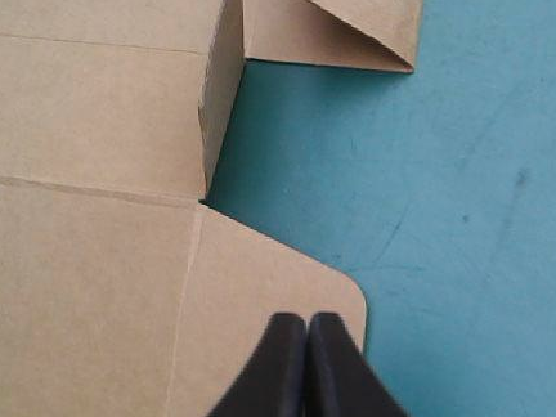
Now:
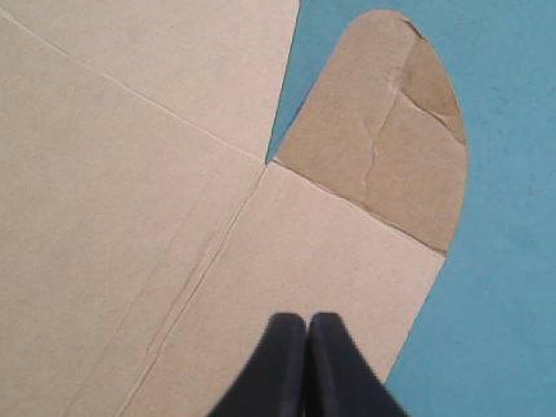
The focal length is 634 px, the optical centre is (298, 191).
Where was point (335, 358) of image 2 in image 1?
on the gripper
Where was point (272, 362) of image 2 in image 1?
on the gripper
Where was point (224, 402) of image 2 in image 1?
on the gripper
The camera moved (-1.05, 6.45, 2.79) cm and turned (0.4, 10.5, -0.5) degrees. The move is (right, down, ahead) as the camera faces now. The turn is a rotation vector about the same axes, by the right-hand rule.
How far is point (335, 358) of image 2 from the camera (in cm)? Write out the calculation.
In image 1: it moves with the camera, so can't triangulate
Depth by eye ≈ 9.9 cm
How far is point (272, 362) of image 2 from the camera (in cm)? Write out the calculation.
In image 1: it moves with the camera, so can't triangulate
Depth by eye ≈ 9.7 cm
